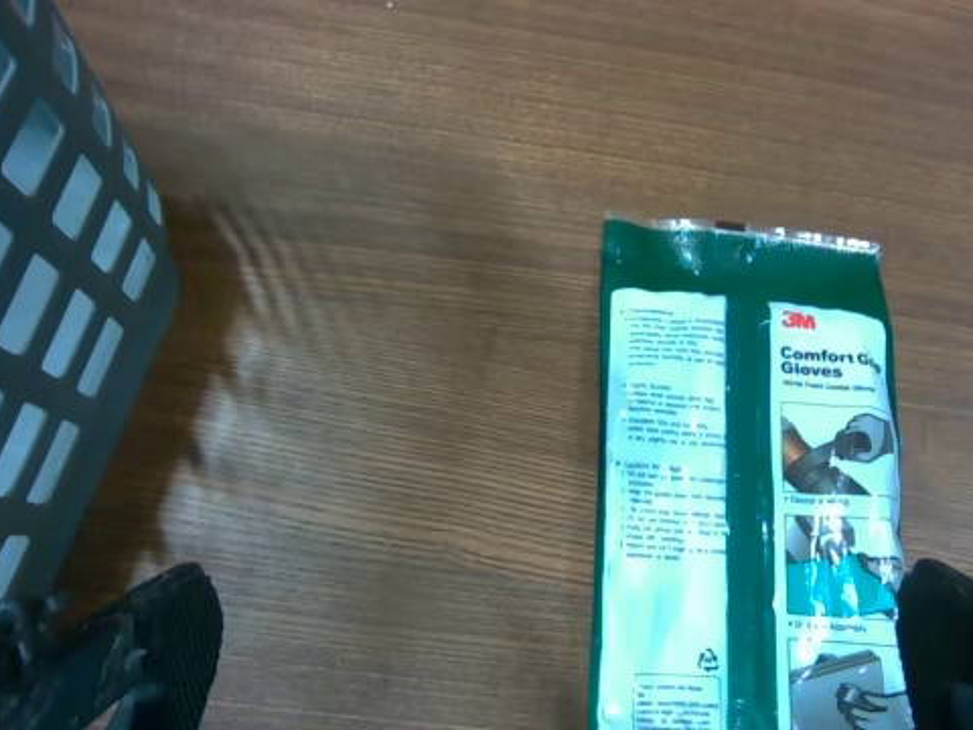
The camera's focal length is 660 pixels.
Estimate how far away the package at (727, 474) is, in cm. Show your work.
Real size: about 12.4 cm
Edge pixels: (601, 474), (896, 474)
Apparent size = 896 - 601 = 295 px
Distance from the camera = focal length * real size / apparent size = 660 * 12.4 / 295 = 27.7 cm
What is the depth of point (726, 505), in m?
0.265
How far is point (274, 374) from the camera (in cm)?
27.7
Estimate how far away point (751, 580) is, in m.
0.256
